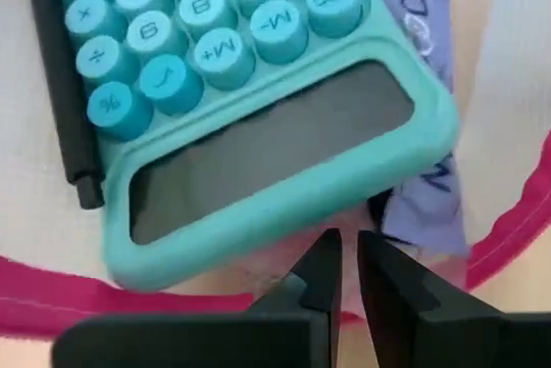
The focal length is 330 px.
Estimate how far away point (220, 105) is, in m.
0.098
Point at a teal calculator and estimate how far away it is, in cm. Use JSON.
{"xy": [247, 133], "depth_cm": 9.5}
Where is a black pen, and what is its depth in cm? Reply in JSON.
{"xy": [62, 102], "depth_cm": 10.0}
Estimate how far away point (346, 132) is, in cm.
8.8
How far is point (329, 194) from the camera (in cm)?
8.5
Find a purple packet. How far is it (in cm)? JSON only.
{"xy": [426, 184], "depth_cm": 11.6}
